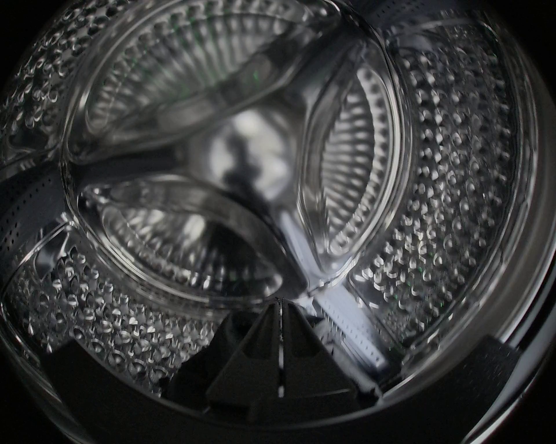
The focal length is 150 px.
What's the distance to the spot at (x=162, y=136) from the camera position? 0.103 m.
How far from the camera would you say the spot at (x=293, y=290) is? 0.237 m.
Order the spot at (x=370, y=325) and the spot at (x=329, y=282) by distance to the camera: which is closest? The spot at (x=370, y=325).
Estimate the distance between the camera and the spot at (x=322, y=281). 0.251 m.
How far is the spot at (x=322, y=281) away from the spot at (x=370, y=325)? 0.110 m.
How far does the spot at (x=332, y=291) lie from the point of view of this shot? 0.248 m.
What's the z-distance of the spot at (x=344, y=289) from the camera? 0.251 m.
The spot at (x=332, y=291) and the spot at (x=329, y=282): distance? 0.018 m.
